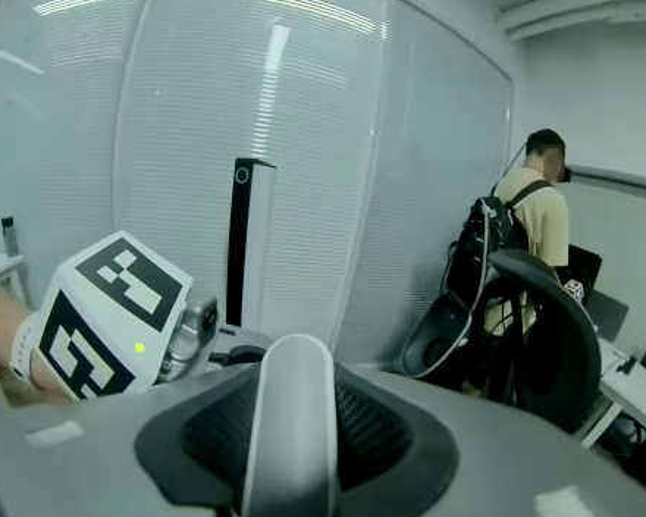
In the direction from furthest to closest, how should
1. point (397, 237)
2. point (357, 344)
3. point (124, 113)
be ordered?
point (357, 344), point (397, 237), point (124, 113)

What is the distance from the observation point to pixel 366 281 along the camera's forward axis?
4.165 feet

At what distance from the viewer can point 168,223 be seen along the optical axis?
823 millimetres

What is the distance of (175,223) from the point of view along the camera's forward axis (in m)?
0.836

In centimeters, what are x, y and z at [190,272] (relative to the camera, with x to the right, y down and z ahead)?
(-61.7, 6.7, 92.5)

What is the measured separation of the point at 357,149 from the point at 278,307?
2.948 ft

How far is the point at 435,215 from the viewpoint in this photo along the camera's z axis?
129.7cm

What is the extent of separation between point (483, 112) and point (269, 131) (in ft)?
4.780

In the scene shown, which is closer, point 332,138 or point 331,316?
point 332,138

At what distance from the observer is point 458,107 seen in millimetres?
1131

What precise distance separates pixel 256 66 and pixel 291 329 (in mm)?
1319

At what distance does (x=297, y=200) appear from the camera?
998mm

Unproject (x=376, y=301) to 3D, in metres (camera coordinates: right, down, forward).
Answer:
(0.331, 0.265, 1.349)

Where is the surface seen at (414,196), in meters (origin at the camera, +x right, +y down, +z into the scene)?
(0.522, -0.348, 1.202)

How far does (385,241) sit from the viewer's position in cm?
122.6

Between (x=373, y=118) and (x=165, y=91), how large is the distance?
0.955 m

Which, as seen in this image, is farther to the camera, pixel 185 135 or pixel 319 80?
pixel 319 80

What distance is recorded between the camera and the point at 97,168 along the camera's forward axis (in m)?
0.626

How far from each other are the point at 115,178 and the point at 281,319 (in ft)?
3.484

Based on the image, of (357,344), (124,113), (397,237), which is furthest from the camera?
(357,344)

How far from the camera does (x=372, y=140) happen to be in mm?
1022

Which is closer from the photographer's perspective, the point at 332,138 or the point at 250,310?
the point at 250,310

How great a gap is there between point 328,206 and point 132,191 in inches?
35.09
